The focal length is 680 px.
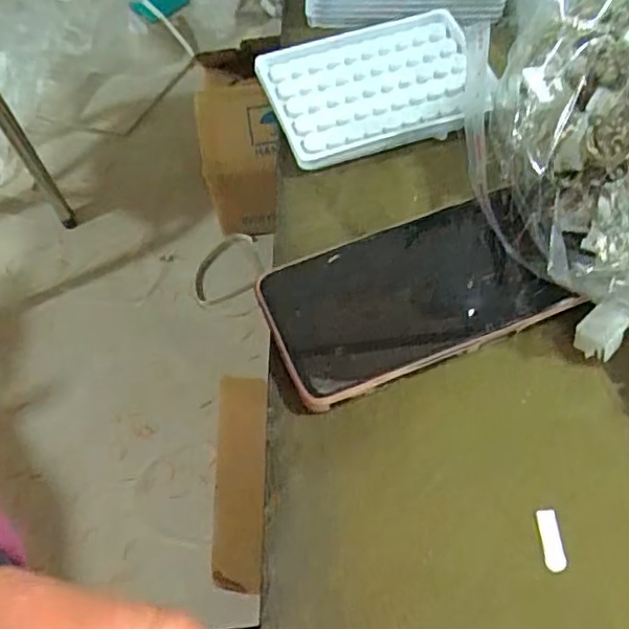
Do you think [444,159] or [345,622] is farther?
[444,159]

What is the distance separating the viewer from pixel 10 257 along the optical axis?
1.285 metres

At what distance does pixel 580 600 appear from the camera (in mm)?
268

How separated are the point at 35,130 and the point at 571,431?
4.568 feet

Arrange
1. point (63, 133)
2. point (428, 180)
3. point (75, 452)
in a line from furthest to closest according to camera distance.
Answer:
point (63, 133) → point (75, 452) → point (428, 180)

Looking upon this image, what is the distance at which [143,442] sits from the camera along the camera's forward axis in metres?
1.083

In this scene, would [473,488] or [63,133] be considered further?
[63,133]

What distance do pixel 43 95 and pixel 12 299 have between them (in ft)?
1.654

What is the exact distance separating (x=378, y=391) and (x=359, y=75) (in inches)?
7.98

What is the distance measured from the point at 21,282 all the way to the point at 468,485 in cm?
114.3

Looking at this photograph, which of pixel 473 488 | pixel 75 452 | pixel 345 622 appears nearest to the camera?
pixel 345 622

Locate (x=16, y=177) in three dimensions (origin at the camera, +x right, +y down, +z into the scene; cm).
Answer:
(-58.4, -26.8, 132.0)

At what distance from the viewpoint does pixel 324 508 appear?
0.944ft

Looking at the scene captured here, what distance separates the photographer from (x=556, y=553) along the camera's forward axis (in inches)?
10.82

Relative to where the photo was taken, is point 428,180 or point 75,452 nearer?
point 428,180

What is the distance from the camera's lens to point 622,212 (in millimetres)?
291

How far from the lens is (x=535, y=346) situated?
0.325 meters

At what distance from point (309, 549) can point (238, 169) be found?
0.949 metres

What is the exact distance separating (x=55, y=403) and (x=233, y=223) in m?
0.435

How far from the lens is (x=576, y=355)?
12.56 inches

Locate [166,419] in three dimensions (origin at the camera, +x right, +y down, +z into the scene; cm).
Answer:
(-23.8, 16.9, 109.7)

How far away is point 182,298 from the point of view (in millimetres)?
1195

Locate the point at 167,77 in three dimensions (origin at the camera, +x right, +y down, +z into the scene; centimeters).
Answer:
(-30.5, -49.3, 140.3)
